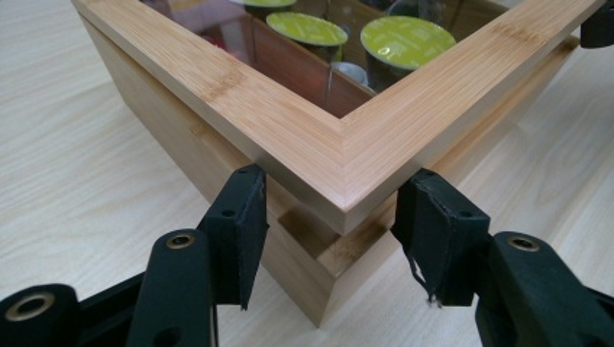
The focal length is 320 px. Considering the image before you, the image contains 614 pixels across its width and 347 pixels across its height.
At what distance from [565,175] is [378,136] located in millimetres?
218

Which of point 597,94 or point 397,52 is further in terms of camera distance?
point 597,94

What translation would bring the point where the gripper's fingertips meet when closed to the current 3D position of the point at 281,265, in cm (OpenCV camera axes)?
(-2.1, 3.2, 2.2)

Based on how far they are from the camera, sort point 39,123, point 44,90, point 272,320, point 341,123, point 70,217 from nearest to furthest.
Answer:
point 341,123 < point 272,320 < point 70,217 < point 39,123 < point 44,90

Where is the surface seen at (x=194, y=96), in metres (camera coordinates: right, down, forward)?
(-0.037, -0.025, 0.102)

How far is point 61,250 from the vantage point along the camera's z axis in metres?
0.18

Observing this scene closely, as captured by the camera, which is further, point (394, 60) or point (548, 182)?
point (548, 182)

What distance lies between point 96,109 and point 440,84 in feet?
0.85

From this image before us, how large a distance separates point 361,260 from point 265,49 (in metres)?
0.15

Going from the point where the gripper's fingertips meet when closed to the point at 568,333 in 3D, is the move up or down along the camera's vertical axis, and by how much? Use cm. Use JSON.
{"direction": "down", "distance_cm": 1.6}

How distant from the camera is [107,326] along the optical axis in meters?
0.06

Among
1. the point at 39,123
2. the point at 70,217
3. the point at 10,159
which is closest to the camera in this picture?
the point at 70,217

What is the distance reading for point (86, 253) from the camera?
178 mm

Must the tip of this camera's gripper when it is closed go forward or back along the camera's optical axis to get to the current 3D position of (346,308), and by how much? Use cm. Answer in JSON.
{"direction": "forward", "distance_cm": 5.1}

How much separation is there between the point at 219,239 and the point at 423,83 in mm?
79

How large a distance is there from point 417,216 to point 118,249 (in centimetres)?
17.2

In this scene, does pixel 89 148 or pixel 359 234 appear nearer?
pixel 359 234

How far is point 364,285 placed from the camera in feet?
0.57

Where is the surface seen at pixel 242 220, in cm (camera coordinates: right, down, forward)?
(-1.5, 1.1, 7.1)

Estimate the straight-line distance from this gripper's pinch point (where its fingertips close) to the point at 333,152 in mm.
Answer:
32

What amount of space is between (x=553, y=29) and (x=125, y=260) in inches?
9.63

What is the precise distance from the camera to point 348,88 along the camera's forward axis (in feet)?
0.54

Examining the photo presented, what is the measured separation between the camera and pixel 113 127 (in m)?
0.24

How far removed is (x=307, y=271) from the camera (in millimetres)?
102

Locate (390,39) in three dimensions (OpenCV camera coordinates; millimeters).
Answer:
(46, -74, 173)

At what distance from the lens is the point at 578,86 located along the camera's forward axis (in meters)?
0.29

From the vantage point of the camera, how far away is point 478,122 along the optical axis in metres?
0.14
